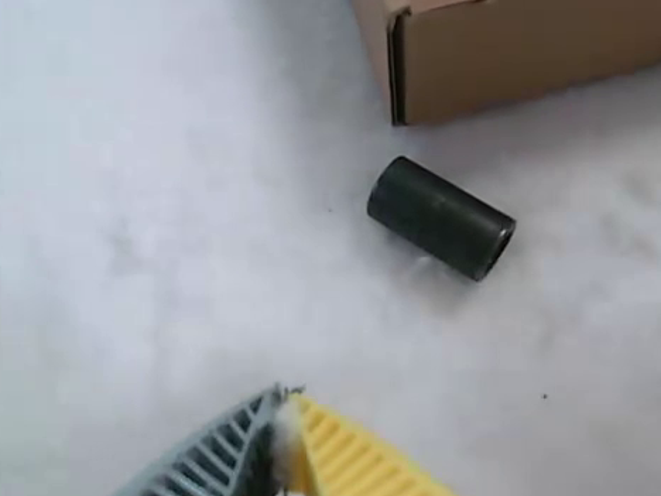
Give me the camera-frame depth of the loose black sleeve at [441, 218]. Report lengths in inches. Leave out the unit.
6.5
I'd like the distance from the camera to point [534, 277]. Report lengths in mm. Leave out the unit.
170
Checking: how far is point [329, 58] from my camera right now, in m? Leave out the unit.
0.211
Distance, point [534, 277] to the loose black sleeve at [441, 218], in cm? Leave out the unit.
3.0
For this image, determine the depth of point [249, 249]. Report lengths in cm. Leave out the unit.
18.7
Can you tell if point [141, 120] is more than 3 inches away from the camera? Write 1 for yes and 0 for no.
1
